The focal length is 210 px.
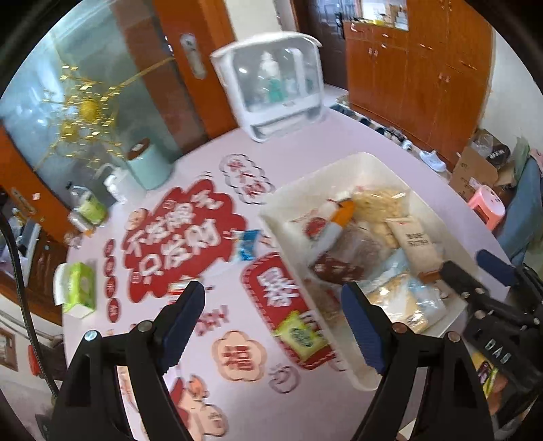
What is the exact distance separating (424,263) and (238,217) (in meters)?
0.35

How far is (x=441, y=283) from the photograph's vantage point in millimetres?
210

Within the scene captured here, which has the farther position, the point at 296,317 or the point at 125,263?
the point at 125,263

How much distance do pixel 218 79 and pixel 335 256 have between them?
23.70 inches

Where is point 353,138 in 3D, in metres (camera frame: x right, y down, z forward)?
(0.233, -0.255, 0.510)

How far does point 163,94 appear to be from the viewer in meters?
0.48

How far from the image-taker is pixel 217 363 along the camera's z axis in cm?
28.1

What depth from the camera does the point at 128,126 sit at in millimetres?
483

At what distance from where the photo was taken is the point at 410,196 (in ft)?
0.96

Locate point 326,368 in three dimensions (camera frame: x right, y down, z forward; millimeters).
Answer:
(84, 203, 250)

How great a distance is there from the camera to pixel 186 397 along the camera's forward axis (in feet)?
0.81

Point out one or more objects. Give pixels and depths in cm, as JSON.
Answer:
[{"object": "desk", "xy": [305, 153], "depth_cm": 50.8}]

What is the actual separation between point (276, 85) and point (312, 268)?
0.48 m

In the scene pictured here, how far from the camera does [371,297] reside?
0.820ft

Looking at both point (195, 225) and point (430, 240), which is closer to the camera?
point (430, 240)

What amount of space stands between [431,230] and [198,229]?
455 mm

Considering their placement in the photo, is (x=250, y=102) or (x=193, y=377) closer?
(x=193, y=377)

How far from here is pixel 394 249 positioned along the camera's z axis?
0.30 metres
